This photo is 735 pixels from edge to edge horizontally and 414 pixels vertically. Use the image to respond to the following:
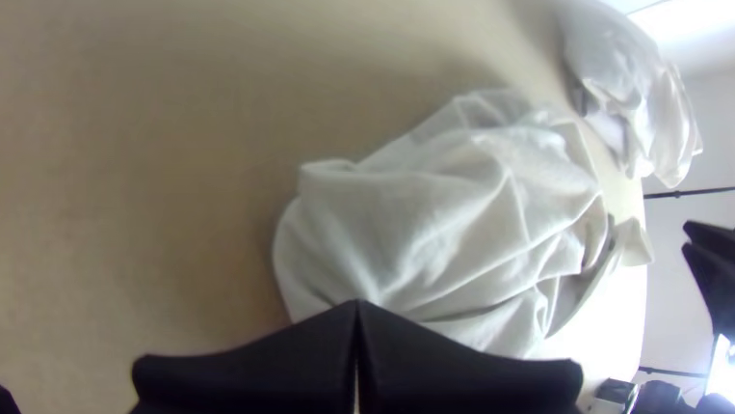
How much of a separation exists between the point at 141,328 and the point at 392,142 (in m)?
0.169

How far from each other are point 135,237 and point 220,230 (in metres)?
0.043

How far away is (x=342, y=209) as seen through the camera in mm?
137

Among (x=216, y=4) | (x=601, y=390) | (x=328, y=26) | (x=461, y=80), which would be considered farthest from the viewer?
(x=601, y=390)

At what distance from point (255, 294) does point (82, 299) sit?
0.091m

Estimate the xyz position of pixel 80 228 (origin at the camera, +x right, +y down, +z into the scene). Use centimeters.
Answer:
(-13.5, 0.8, 11.3)

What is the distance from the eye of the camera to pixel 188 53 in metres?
0.145

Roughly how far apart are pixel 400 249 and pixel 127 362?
0.143m

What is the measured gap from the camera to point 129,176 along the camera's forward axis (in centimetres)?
12.8

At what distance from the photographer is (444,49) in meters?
0.235

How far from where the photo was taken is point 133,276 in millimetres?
125

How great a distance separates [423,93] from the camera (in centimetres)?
21.9

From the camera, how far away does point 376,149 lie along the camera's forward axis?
19.5 centimetres

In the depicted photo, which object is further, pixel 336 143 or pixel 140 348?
pixel 336 143

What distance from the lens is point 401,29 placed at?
0.216m

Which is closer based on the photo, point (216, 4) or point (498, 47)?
point (216, 4)

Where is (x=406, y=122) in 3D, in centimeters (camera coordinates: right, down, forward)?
(2.6, -5.5, 20.9)

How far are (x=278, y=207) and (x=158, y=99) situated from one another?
3.35 inches

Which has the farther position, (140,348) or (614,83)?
(614,83)

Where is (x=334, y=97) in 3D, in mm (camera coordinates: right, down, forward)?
(-19, -63, 185)

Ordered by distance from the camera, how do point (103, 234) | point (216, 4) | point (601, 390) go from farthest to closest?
1. point (601, 390)
2. point (216, 4)
3. point (103, 234)

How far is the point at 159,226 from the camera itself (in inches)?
5.27

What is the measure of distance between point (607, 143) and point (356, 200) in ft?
1.436
